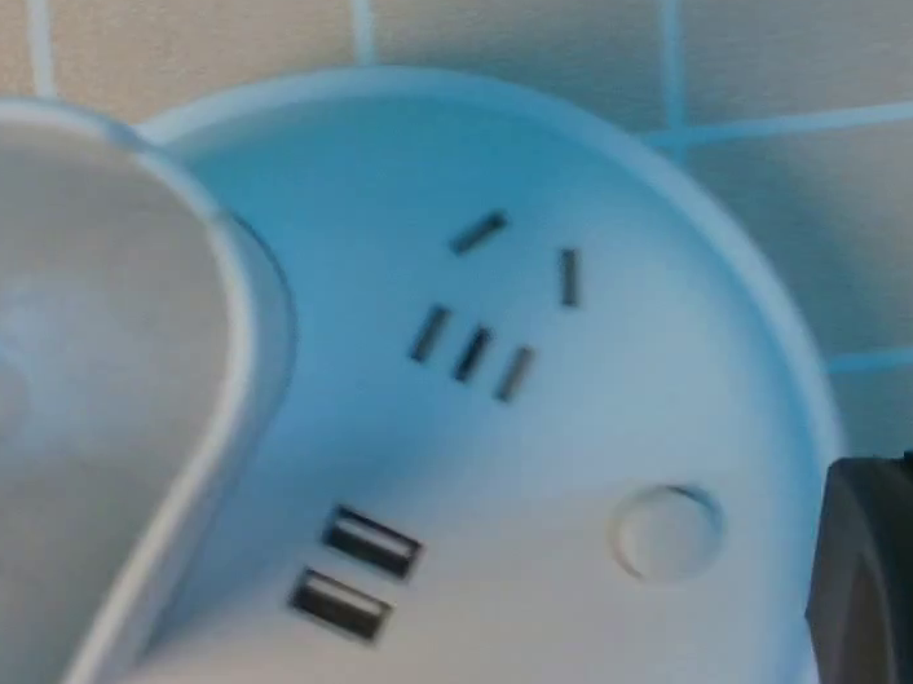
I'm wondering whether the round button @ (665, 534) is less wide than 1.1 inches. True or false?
true
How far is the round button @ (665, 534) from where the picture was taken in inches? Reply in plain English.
The depth is 6 inches.
